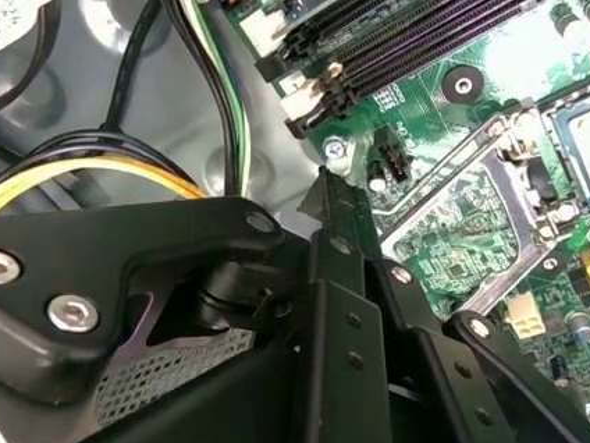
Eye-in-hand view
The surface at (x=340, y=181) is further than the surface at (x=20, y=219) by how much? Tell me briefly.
0.078 metres more distance.

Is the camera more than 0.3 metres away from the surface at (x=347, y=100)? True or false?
false

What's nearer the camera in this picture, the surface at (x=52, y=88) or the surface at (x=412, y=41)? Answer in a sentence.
That would be the surface at (x=412, y=41).

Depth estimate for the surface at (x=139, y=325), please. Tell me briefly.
About 0.098 metres.

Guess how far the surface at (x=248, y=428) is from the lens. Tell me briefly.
Estimated at 0.071 metres.

